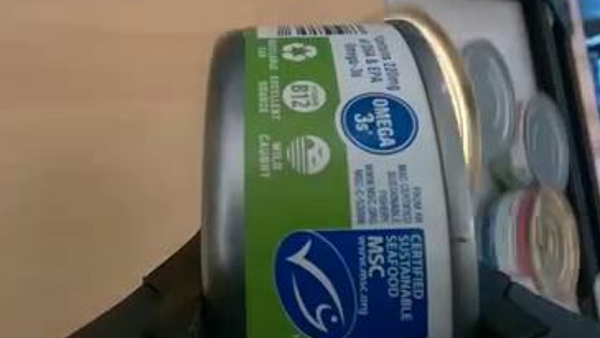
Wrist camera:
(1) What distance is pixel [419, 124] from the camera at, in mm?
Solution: 74
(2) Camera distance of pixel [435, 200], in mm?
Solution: 69
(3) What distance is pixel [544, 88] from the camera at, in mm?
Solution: 520
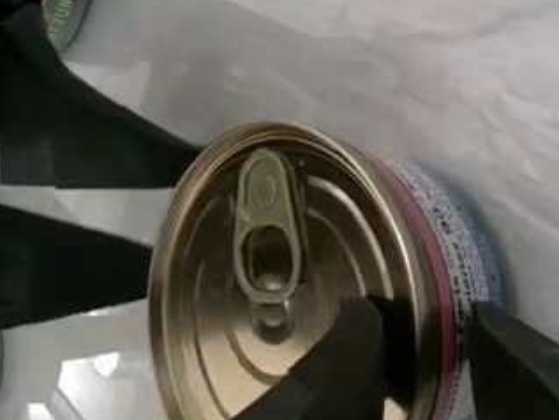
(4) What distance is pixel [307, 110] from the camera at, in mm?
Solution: 170
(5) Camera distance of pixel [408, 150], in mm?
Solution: 143
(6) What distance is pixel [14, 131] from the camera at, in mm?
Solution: 208
